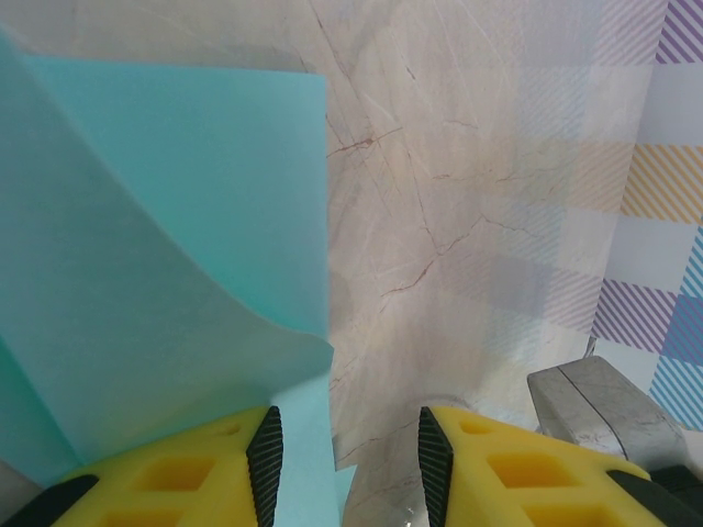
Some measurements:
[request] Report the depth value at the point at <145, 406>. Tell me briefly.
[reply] The camera sees the point at <145, 406> at a depth of 72 mm.
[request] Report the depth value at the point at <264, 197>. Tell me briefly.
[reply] The camera sees the point at <264, 197> at a depth of 83 mm.
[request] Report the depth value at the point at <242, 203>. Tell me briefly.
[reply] The camera sees the point at <242, 203> at a depth of 78 mm.
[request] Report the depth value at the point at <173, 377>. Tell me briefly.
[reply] The camera sees the point at <173, 377> at a depth of 75 mm.
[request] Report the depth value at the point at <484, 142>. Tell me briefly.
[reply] The camera sees the point at <484, 142> at a depth of 156 mm.
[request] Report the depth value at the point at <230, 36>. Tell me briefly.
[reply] The camera sees the point at <230, 36> at a depth of 69 mm.
